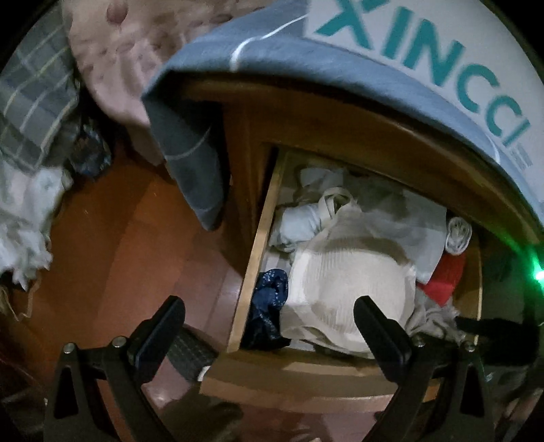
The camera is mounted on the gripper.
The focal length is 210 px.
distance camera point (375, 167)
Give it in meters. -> 0.133 m
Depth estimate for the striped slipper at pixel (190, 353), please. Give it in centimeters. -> 37.6 cm
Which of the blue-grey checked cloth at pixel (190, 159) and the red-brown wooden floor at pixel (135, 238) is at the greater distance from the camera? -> the red-brown wooden floor
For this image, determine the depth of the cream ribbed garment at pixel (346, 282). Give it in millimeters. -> 181 mm
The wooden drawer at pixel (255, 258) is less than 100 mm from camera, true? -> no
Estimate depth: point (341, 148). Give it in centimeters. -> 12.7 cm
